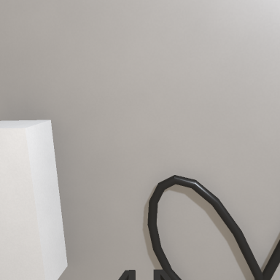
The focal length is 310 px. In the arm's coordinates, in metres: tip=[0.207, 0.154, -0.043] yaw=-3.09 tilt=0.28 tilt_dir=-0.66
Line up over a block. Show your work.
Block: pixel (18, 198)
Spot straight below the gripper: (158, 232)
Gap right in the picture: about -0.059 m
Gap up in the picture: about 0.021 m
Picture right, in the arm's axes = (cos(yaw), sin(yaw)) = (cos(-3.09), sin(-3.09)) = (-0.999, -0.052)
Picture up, in the arm's axes = (-sin(yaw), cos(yaw)) = (0.052, -0.999)
Move = gap right * picture right + gap up * picture up = -0.059 * (-0.999, -0.052) + 0.021 * (0.052, -0.999) = (0.060, -0.018) m
New position = tip + move = (0.207, 0.154) + (0.060, -0.018) = (0.267, 0.136) m
Distance to move = sqrt(0.060^2 + (-0.018)^2) = 0.063 m
Lined up before moving (within 0.02 m)? 0.063 >= 0.02, so no
